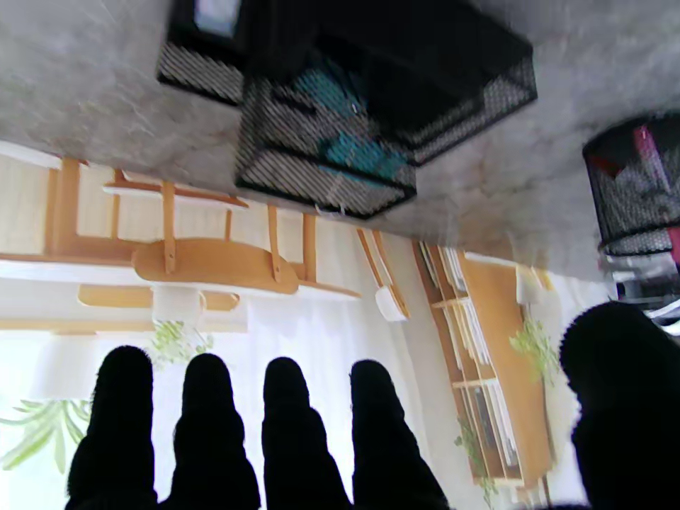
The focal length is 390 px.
Tell me which of the surface at x=280, y=126 and the pen cup at x=654, y=183 sits nearer to the lens.

the surface at x=280, y=126

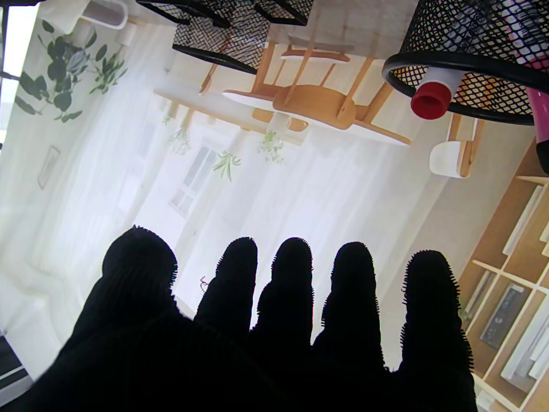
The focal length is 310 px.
Tell me which of the red-capped marker at x=432, y=99 and the surface at x=192, y=131 sits nearer to the lens.

the red-capped marker at x=432, y=99

